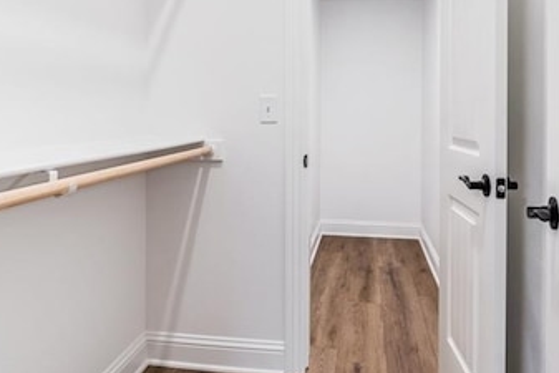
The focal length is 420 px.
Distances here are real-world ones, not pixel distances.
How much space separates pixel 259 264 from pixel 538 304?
106 centimetres

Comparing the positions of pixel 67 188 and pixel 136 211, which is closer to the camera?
pixel 67 188

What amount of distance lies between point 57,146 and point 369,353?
5.12 feet

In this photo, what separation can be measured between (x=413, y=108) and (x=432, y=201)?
0.93 metres

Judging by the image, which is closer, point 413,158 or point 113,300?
point 113,300

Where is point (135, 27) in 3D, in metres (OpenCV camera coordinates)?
(-0.59, -0.67, 1.74)

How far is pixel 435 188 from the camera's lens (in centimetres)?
297

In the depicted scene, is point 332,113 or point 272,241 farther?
point 332,113

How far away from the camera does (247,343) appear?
1.94 m

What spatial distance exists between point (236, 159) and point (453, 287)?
1.00 metres

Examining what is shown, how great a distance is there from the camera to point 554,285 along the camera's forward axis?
0.84 metres

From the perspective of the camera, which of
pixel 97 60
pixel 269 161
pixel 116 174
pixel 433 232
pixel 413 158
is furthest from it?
pixel 413 158

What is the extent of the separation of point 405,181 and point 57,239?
9.66 ft

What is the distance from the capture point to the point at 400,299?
261 cm

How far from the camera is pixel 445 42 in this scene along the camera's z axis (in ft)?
5.15

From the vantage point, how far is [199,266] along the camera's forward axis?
6.39ft

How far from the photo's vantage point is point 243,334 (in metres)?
1.95

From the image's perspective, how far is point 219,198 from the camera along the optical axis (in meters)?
1.89

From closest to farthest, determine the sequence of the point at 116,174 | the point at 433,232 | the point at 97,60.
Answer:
1. the point at 116,174
2. the point at 97,60
3. the point at 433,232

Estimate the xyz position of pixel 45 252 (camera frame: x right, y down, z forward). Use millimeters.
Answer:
(-680, 180, 1373)

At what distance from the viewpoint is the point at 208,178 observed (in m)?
1.88

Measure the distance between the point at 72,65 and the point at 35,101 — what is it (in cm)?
20

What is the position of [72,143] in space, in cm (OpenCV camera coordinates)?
(-64, -15, 140)
